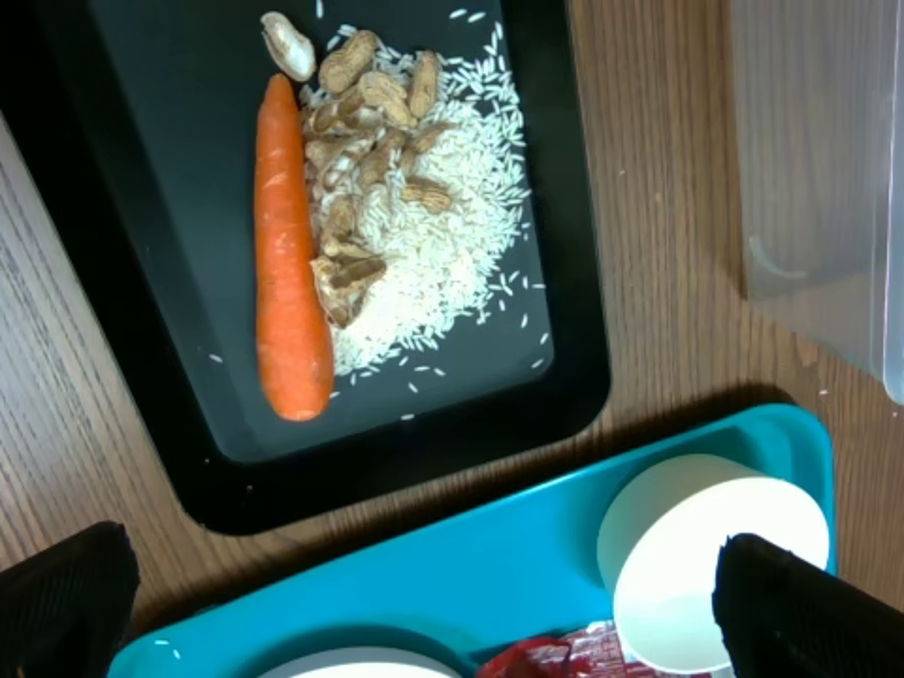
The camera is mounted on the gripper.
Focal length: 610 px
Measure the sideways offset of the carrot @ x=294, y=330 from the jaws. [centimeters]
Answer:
5.2 left
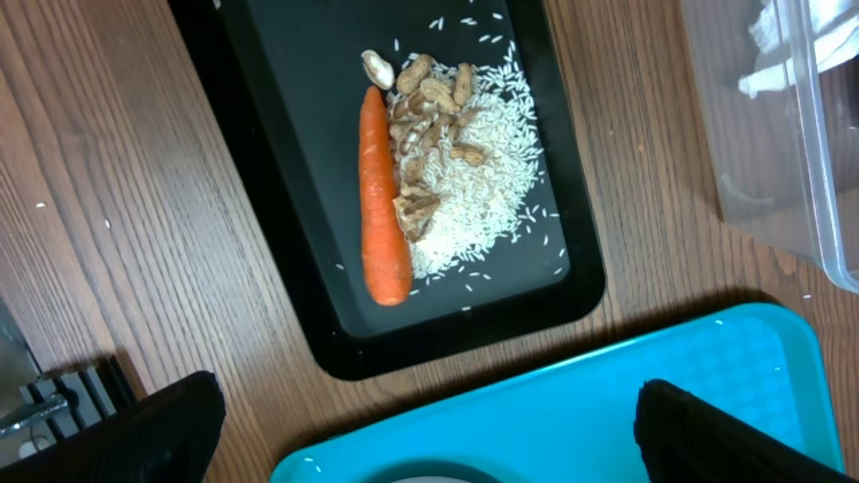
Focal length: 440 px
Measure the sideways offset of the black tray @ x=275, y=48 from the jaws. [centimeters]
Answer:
9.6 left
